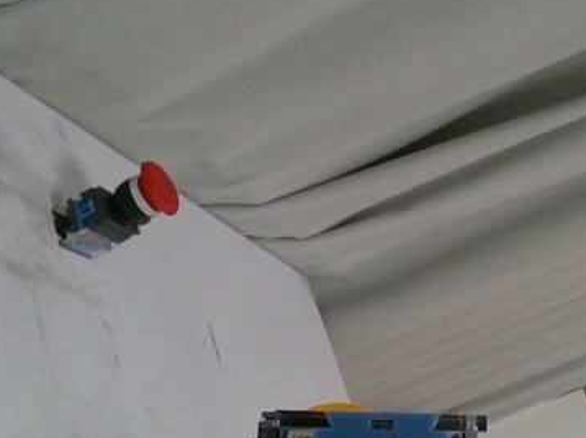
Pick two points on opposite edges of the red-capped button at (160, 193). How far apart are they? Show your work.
Physical size ≈ 3.6 cm
Edges: (142, 166), (174, 213)
Size in pixels = √((174 − 142)² + (213 − 166)²) = 57 px
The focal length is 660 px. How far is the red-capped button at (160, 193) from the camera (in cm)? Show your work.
Depth = focal length × physical size / size in pixels = 660 × 3.6 / 57 = 41.7 cm
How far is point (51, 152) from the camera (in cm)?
45.9
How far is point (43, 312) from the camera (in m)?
0.385
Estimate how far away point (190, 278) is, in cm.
59.3
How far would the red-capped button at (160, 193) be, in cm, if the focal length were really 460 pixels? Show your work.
Depth = focal length × physical size / size in pixels = 460 × 3.6 / 57 = 29.1 cm
